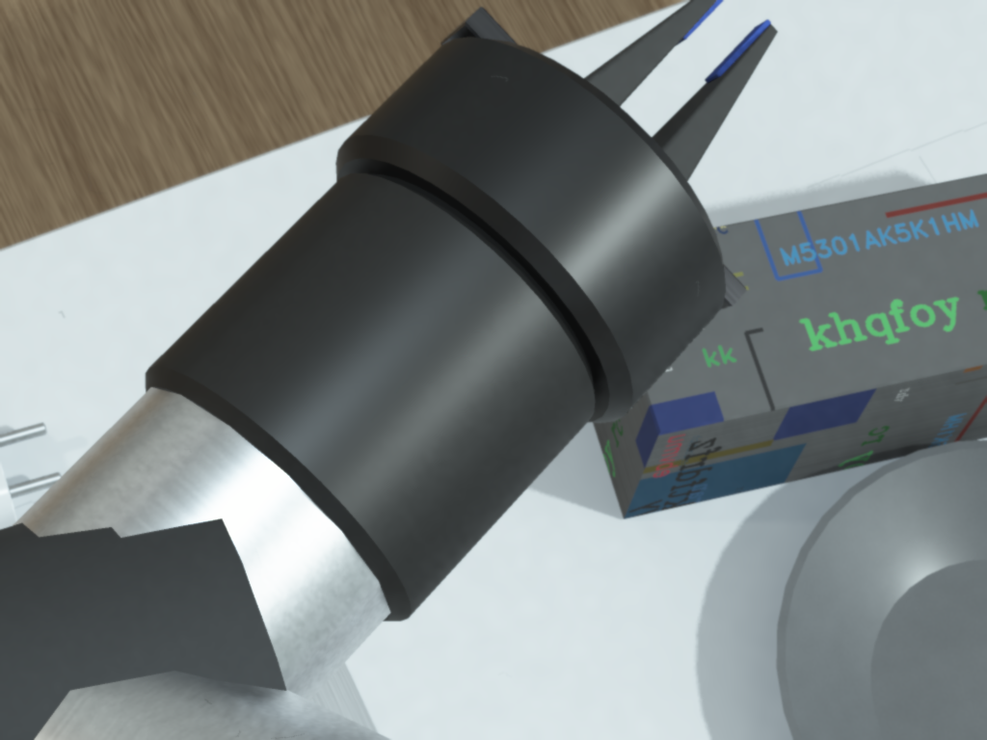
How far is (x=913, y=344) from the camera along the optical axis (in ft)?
2.477

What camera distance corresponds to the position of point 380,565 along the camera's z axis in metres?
0.454

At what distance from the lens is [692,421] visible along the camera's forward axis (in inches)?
28.93

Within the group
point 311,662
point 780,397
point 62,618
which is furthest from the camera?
point 780,397

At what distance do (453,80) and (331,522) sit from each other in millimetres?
98

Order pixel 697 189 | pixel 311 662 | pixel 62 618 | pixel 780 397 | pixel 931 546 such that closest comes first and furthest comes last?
pixel 62 618
pixel 311 662
pixel 780 397
pixel 931 546
pixel 697 189

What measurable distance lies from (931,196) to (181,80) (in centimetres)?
110.8

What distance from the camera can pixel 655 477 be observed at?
76.7cm

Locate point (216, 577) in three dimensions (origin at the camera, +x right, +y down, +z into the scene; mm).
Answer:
(-52, 39, 430)

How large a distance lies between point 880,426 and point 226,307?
1.201 feet

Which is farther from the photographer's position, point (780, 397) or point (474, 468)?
point (780, 397)

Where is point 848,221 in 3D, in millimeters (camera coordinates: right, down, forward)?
(119, -50, 773)

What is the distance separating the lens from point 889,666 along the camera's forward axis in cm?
78.0

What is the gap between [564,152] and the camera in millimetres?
465

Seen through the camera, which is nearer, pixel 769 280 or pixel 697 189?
pixel 769 280

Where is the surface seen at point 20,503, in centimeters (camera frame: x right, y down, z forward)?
(-15.9, 4.5, 77.7)

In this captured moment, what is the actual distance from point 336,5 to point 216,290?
41.85 inches

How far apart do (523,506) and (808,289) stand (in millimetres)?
124

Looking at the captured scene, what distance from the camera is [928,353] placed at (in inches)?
29.70

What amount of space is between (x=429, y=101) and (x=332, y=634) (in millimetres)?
111

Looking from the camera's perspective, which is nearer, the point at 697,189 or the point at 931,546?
the point at 931,546

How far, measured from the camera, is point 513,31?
185.5cm

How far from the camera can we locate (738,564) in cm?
79.5
